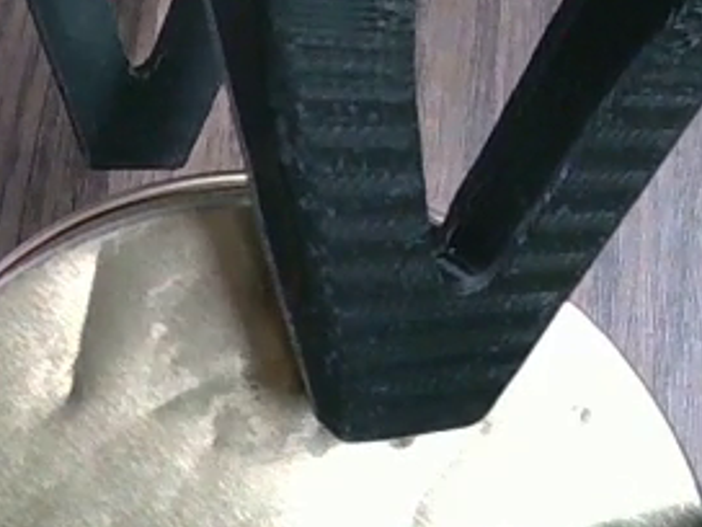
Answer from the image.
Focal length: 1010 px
Looking through the camera, pixel <310, 210> is about 6.7 centimetres away.
Looking at pixel <254, 275> and pixel <442, 184>, what sits nearer the lens is pixel <254, 275>.
The vector from pixel <310, 210> to pixel <442, 184> has a length of 11.7 centimetres.
From where the picture was taken, pixel <1, 455> is about 8.2 centimetres away.
